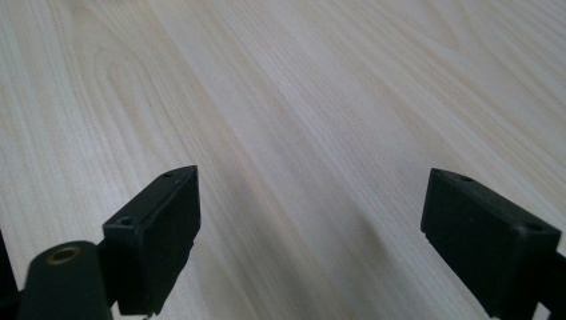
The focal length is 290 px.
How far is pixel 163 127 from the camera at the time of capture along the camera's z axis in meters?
0.143

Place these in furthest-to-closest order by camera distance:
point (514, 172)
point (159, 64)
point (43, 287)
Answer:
1. point (159, 64)
2. point (514, 172)
3. point (43, 287)

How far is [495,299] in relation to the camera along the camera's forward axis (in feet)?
0.221

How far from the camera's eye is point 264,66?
0.157m

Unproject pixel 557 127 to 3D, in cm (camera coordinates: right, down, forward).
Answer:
(13.8, -1.6, 14.5)

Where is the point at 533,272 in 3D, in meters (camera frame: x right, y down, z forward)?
(0.054, 0.024, 0.062)

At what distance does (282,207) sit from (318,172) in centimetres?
2.3

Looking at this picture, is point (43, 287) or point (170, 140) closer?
point (43, 287)

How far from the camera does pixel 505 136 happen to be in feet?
0.468

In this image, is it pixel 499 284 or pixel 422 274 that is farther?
pixel 422 274

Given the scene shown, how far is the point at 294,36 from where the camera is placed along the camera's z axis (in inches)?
6.50

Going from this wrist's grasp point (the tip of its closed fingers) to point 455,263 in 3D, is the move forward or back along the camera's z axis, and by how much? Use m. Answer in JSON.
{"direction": "back", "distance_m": 0.032}

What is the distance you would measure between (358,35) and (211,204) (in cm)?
12.4

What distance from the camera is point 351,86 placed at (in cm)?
15.3

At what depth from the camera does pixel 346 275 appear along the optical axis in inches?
4.67

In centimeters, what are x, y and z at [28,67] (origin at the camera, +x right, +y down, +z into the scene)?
(-13.7, -5.0, 15.6)

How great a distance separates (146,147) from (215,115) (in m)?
0.036

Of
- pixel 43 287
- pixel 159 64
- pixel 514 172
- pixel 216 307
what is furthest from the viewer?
pixel 159 64

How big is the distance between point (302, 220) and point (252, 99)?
0.218 feet

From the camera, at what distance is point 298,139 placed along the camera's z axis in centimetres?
14.1

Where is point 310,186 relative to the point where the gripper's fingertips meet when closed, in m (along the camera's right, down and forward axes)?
(0.004, 0.005, 0.020)

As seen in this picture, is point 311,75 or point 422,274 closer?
point 422,274

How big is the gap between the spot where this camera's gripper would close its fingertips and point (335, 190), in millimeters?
26

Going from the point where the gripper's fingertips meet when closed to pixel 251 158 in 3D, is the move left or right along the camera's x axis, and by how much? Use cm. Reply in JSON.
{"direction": "left", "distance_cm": 2.3}

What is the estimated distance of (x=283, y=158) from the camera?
138 mm

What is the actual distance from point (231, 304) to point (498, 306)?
0.088 meters

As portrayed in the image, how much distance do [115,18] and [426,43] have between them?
0.181 meters
